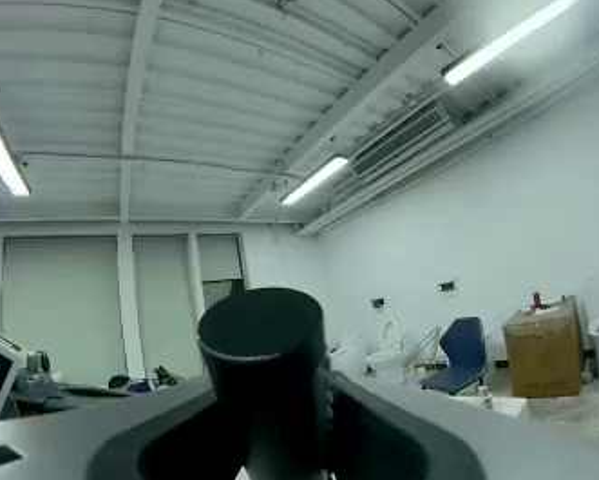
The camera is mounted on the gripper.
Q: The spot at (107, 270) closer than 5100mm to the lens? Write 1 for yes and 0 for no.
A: 1
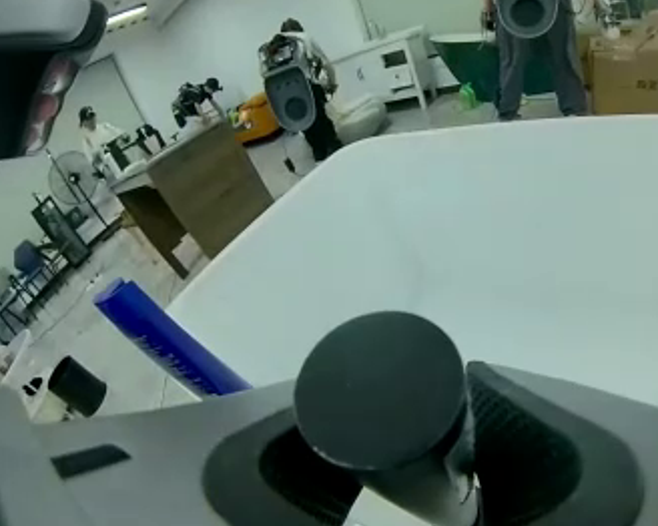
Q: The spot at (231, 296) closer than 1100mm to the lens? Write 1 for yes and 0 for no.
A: 1
